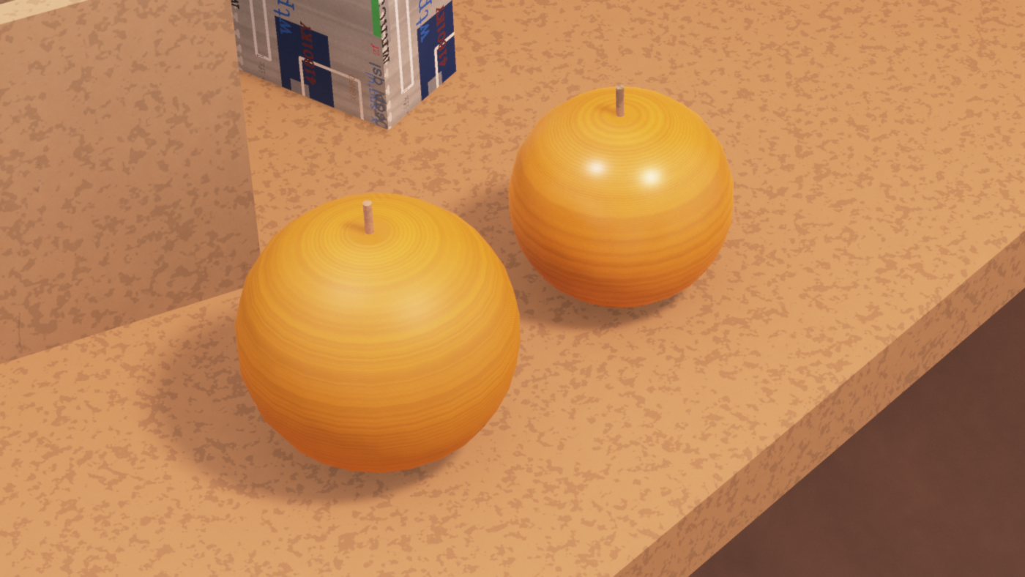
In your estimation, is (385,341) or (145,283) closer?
(385,341)

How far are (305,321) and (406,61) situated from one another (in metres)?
0.184

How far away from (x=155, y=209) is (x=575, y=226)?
0.127 metres

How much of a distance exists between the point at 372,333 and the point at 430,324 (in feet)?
0.054

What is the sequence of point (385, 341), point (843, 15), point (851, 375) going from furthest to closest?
point (843, 15) → point (851, 375) → point (385, 341)

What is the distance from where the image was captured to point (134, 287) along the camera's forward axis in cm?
88.6

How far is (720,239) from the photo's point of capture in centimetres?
87.1

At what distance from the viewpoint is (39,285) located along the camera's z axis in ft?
2.854

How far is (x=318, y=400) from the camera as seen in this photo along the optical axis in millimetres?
797

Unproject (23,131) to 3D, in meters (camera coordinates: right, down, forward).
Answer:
(-0.141, -0.045, 0.834)

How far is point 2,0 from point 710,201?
0.981ft

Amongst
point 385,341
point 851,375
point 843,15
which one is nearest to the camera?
point 385,341

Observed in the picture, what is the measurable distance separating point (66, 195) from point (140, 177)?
0.074 feet

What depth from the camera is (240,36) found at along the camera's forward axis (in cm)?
98.1

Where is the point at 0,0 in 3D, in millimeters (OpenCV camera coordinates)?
(-181, -102, 1024)

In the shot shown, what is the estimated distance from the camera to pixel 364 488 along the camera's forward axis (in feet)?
2.740

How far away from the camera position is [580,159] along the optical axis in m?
0.854

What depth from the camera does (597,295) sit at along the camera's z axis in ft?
2.846

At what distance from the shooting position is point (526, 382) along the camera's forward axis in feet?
2.846

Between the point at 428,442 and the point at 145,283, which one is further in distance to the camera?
the point at 145,283

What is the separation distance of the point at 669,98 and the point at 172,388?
0.173 m

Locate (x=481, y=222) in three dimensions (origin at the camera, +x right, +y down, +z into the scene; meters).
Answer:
(-0.010, -0.021, 0.925)
